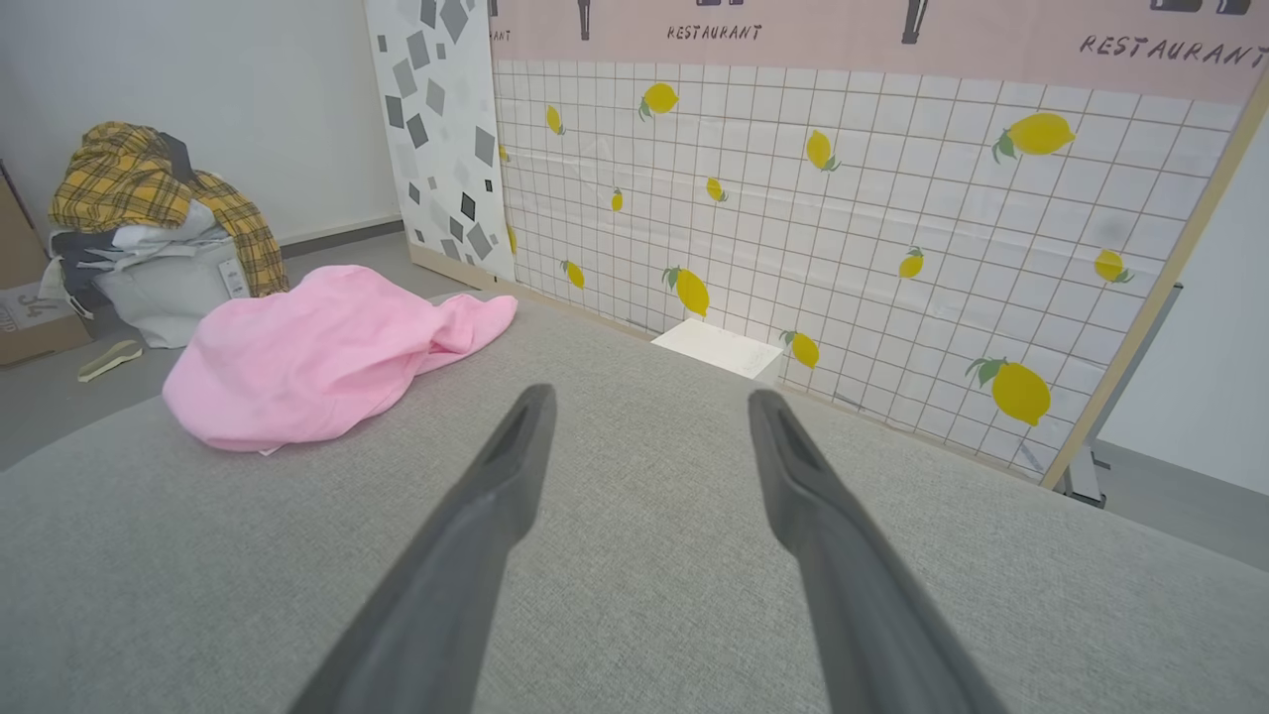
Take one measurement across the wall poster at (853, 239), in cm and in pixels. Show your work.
Physical size ~ 120.2 cm
Endpoints: (519, 239), (1177, 239)
Size in the image = 1177 - 519 = 658 px
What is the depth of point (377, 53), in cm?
134.3
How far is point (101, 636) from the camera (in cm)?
23.1
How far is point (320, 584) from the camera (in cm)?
25.4
